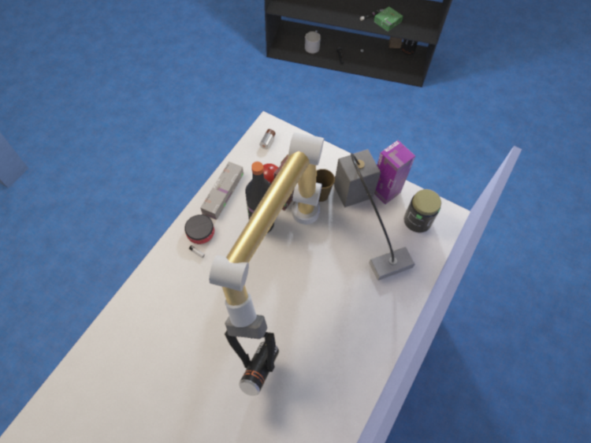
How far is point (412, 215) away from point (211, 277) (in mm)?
661

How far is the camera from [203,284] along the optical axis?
1407mm

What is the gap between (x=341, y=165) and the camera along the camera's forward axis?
1.432m

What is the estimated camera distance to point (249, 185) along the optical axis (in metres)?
1.310

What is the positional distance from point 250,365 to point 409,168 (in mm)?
702

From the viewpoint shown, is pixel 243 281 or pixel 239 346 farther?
pixel 239 346

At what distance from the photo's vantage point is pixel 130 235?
86.42 inches

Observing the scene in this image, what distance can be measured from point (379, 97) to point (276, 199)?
170.2 centimetres

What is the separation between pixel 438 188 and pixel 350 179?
1070 mm

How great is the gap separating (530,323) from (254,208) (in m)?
1.354

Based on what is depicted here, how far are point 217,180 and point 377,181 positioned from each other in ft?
1.578

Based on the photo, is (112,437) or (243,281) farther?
(112,437)

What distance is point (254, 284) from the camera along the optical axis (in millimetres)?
1411

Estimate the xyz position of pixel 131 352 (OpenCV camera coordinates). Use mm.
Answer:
(-430, 345, 1313)

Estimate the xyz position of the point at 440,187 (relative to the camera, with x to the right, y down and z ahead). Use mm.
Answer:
(681, -157, 2346)

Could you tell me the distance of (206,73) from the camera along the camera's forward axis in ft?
8.700

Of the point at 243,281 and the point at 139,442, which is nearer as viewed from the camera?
the point at 243,281

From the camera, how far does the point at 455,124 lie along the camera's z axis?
252.5 cm

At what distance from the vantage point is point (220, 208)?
1.494m

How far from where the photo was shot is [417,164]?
2407 mm

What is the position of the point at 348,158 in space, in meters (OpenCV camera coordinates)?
(0.153, -0.180, 1.440)
